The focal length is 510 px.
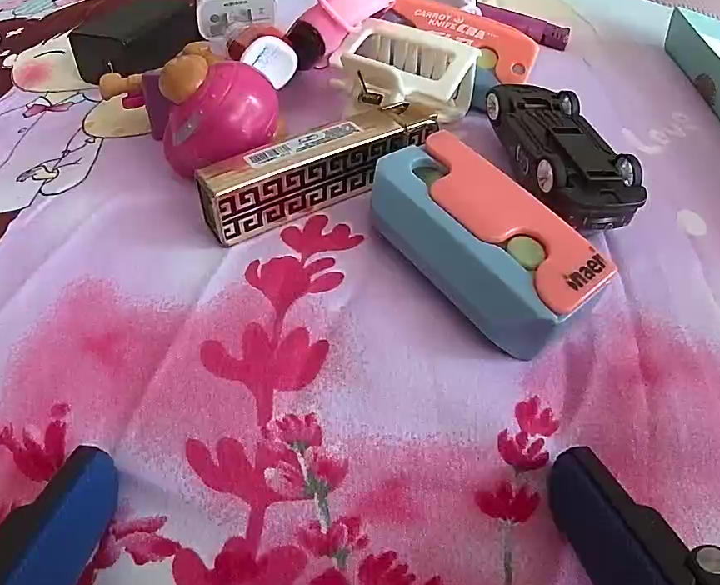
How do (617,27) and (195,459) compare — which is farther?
(617,27)

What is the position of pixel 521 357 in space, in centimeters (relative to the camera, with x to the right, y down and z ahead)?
(4.0, 1.6, 12.3)

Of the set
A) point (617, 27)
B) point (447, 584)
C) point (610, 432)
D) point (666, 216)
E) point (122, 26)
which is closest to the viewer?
point (447, 584)

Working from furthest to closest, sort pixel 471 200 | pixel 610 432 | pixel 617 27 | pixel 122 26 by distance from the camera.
pixel 617 27, pixel 122 26, pixel 471 200, pixel 610 432

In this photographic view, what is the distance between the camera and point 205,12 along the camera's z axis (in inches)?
8.93

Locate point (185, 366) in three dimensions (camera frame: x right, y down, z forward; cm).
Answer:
(-4.2, 1.8, 11.8)

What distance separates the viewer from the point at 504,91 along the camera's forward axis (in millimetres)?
175

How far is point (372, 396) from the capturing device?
0.116 metres

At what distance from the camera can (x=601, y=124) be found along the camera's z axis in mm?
199

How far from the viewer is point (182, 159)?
0.151m

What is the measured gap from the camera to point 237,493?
0.099 meters

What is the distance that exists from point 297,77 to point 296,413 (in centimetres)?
15.5

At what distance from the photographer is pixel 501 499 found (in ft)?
0.330

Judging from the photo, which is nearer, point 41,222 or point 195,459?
point 195,459

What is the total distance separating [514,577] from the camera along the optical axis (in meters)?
0.089

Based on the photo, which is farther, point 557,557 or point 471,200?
point 471,200

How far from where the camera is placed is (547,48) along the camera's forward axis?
0.809 ft

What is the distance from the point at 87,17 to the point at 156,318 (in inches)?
10.08

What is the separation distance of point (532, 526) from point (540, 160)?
103 mm

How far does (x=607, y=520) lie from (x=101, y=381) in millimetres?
116

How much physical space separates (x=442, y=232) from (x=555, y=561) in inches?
3.26

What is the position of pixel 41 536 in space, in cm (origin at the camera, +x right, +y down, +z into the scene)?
(-5.4, 4.1, 6.7)

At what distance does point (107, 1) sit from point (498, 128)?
278mm
